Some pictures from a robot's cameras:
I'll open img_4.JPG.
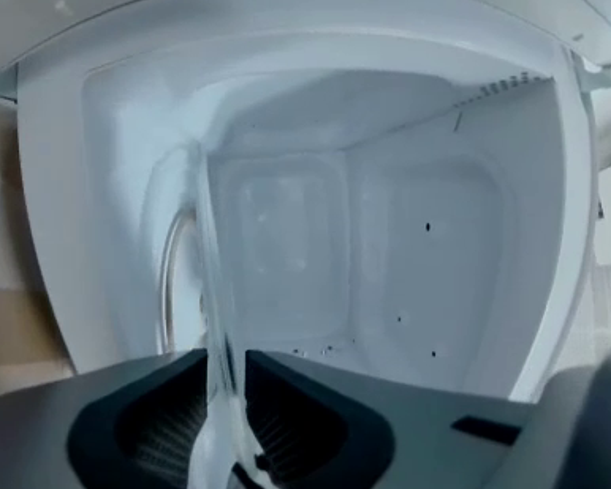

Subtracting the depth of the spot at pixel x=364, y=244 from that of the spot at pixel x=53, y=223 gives -27.6 centimetres.
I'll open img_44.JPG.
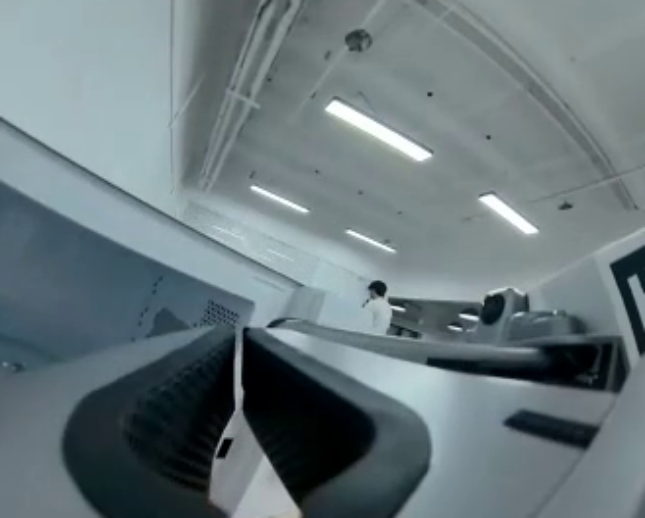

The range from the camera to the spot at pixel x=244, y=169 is 513.6 centimetres.
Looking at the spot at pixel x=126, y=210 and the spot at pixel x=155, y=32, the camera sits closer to the spot at pixel x=126, y=210.
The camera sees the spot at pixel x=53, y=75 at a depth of 55.4 centimetres.
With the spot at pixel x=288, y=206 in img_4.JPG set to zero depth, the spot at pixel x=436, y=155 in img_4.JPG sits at -15.6 centimetres.
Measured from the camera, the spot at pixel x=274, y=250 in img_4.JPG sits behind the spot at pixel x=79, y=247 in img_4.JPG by 29.0 centimetres.
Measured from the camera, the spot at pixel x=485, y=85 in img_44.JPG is 284.2 centimetres away.
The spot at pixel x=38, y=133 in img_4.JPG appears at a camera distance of 3.8 centimetres.
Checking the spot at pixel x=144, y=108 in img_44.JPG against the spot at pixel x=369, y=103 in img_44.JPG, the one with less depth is the spot at pixel x=144, y=108 in img_44.JPG.
